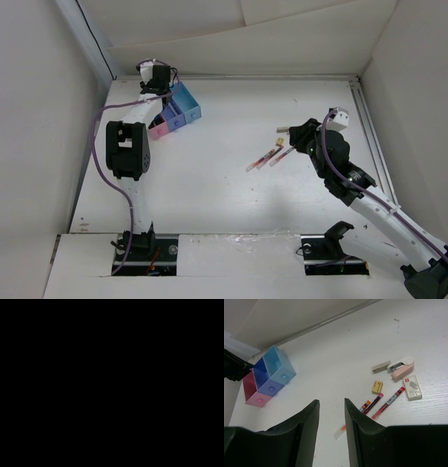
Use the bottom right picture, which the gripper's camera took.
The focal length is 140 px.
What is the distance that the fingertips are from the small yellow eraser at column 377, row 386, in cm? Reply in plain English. That's about 25.4 centimetres.
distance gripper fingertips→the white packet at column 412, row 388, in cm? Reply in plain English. About 26.0 centimetres from the white packet at column 412, row 388.
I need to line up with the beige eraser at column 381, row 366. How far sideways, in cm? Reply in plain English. Close to 13.1 centimetres to the right.
